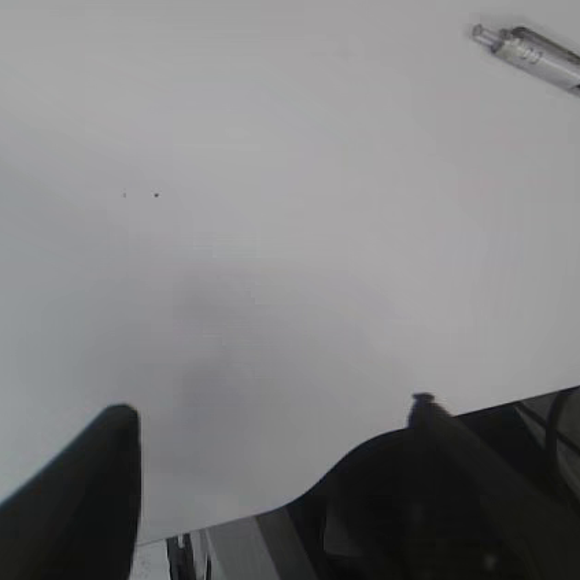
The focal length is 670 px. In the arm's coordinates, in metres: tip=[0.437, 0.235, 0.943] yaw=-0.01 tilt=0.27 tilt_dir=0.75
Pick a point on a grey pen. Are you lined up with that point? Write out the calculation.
Grey pen: pixel (521, 47)
Where the gripper would land: (187, 275)
Offset right in the image: about 0.147 m
Offset up in the image: about 0.097 m
Image right, in the arm's axes = (cos(yaw), sin(yaw)) = (cos(-0.01), sin(-0.01)) = (1.000, -0.010)
Image up, in the arm's axes = (-sin(yaw), cos(yaw)) = (0.010, 1.000)
Move = offset right * image right + offset up * image up = 0.147 * (1.000, -0.010) + 0.097 * (0.010, 1.000) = (0.148, 0.096) m
Target = tip + move = (0.437, 0.235) + (0.148, 0.096) = (0.585, 0.331) m
Distance to move = sqrt(0.148^2 + 0.096^2) = 0.176 m
Lined up (within 0.02 m)? 0.176 >= 0.02, so no
